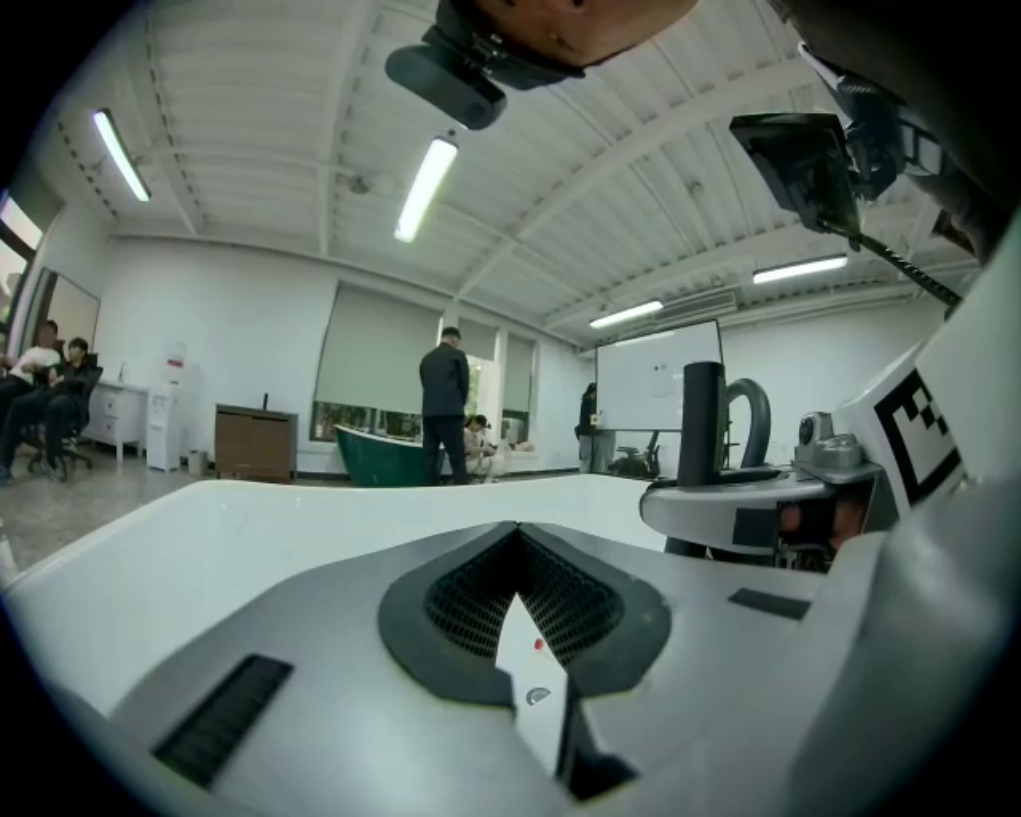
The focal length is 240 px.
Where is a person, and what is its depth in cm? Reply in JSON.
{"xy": [445, 407], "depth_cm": 203.5}
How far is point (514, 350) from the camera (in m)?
4.129
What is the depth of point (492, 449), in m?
2.973
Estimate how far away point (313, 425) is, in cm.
240.0
